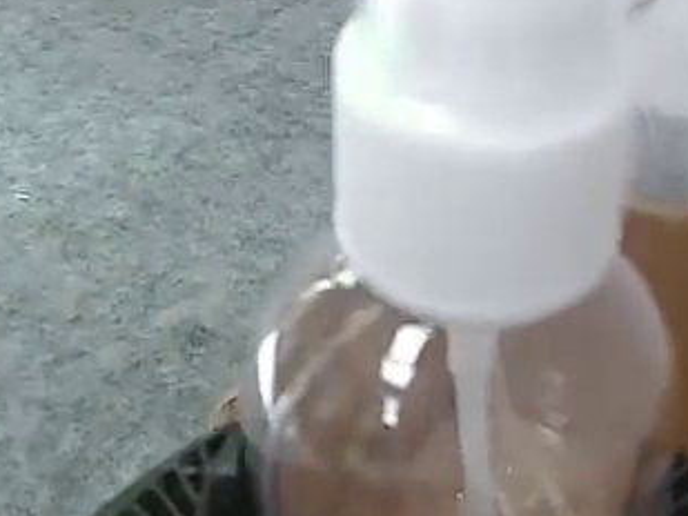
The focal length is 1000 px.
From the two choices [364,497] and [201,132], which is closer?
[364,497]

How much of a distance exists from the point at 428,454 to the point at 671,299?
102 mm

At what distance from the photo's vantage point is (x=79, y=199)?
270 mm

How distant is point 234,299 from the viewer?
0.794 feet

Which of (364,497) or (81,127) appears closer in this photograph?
(364,497)

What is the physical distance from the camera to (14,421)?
21.2 centimetres

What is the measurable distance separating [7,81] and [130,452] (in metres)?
0.160

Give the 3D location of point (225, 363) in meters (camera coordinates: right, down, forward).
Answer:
(-0.026, 0.024, 0.225)

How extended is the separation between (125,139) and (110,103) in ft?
0.070

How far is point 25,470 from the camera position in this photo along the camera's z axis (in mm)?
202

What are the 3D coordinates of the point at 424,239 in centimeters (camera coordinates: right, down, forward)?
(0.6, -0.1, 7.7)

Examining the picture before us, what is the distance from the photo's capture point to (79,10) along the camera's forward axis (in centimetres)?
35.7

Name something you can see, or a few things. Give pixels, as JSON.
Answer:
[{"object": "bottle", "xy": [539, 385]}]

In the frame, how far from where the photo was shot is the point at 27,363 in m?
0.224

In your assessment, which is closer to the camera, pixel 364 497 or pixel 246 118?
pixel 364 497

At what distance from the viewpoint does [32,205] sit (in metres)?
0.267

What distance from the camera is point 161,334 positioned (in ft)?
0.761
